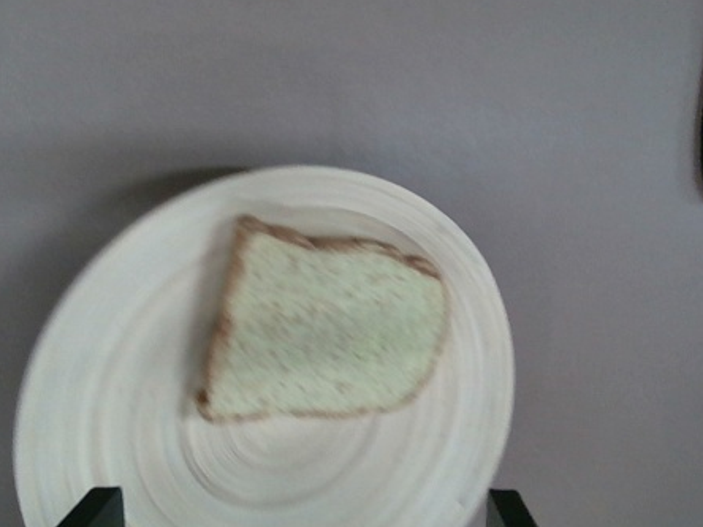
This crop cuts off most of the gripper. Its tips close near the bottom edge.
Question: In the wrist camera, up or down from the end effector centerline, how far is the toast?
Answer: Up 2.6 centimeters

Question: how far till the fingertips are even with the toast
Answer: 19.2 centimeters

